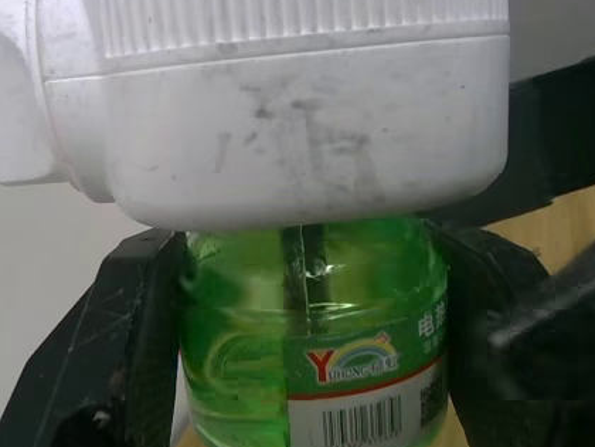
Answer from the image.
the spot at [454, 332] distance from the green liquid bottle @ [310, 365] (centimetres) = 2.2
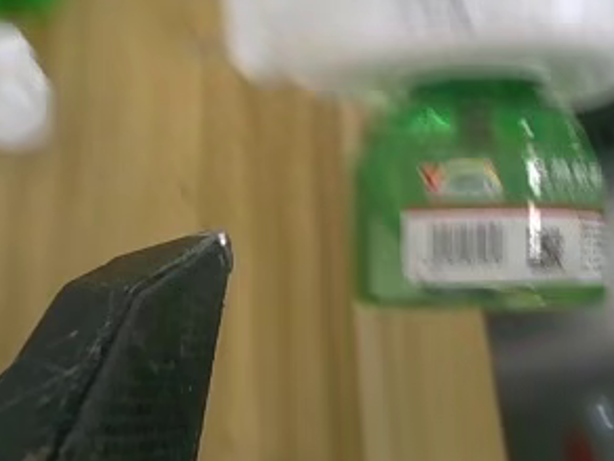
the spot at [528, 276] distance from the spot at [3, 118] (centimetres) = 23.0
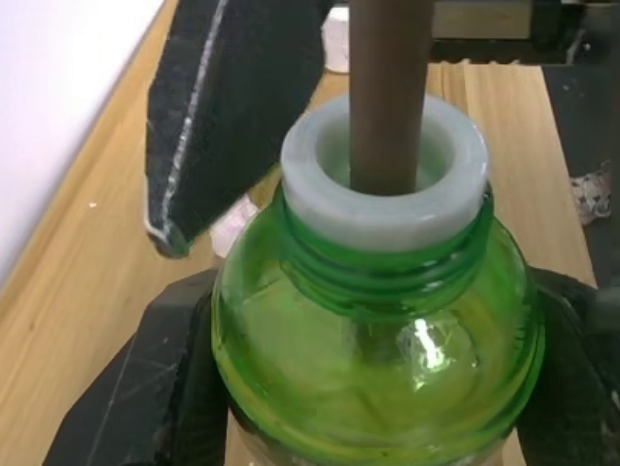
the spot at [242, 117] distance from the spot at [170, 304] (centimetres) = 2.6
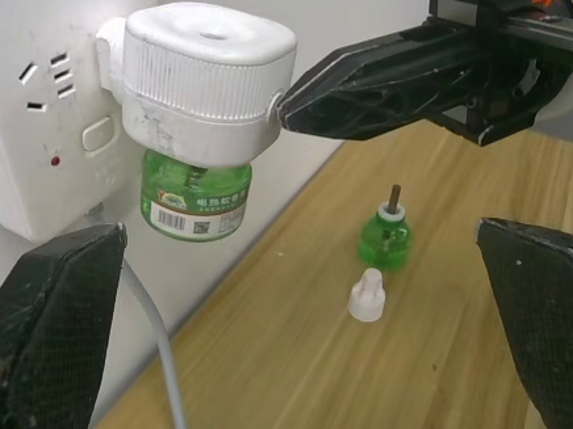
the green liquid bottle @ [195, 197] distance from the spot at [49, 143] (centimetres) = 5.7
